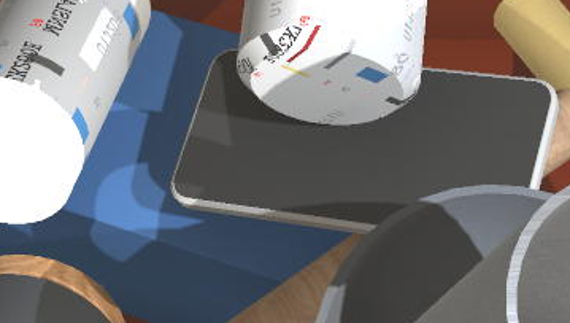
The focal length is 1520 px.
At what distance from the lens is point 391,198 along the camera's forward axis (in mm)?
582

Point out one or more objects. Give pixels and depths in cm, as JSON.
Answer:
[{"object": "phone", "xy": [364, 158], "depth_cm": 59.4}]

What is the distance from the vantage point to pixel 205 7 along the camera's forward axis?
78.6 centimetres

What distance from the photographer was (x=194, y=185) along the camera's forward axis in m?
0.61

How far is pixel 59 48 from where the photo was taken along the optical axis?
59.5cm

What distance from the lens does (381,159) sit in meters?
0.59

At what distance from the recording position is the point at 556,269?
1.532 ft

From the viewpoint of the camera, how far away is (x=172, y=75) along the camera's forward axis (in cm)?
67.6
